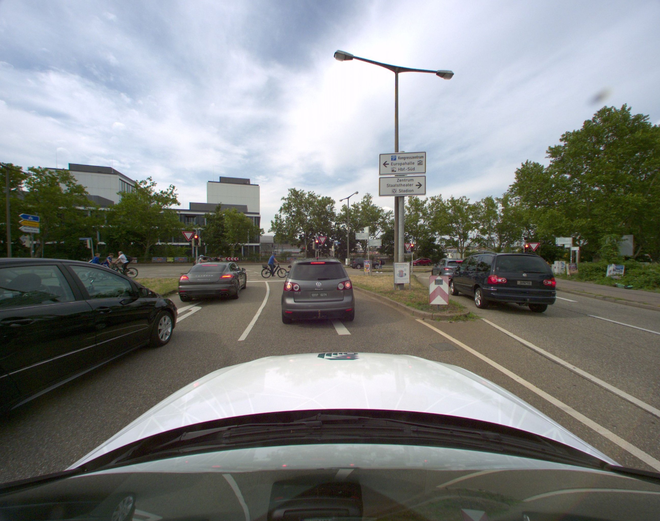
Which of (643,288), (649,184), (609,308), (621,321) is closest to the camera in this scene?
(621,321)

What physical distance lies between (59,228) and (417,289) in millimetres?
53303

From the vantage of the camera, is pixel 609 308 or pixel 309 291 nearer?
pixel 309 291

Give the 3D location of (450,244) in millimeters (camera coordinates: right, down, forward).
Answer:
(26998, -3352, 57493)

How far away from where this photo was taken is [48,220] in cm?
3306

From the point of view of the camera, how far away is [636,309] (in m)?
8.14

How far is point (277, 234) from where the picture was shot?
4377 centimetres

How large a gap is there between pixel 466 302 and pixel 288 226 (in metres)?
37.4

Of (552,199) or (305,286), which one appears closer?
(305,286)

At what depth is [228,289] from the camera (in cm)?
842

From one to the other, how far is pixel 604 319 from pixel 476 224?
50150mm

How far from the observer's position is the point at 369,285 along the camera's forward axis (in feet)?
39.2

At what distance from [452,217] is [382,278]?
4694 centimetres

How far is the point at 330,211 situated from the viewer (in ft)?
139

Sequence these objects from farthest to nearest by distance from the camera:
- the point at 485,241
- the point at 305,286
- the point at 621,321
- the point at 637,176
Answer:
the point at 485,241, the point at 637,176, the point at 621,321, the point at 305,286

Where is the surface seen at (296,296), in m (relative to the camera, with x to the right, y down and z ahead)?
(-0.84, 0.82, 5.47)

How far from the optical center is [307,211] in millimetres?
45427

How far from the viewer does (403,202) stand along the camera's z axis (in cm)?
1023

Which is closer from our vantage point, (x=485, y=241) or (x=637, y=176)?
(x=637, y=176)

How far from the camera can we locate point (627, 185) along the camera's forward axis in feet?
98.2

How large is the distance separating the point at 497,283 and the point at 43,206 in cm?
4673

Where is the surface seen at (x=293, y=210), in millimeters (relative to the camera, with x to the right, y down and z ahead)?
(-7233, -8369, 43272)

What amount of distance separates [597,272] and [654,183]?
79.3ft
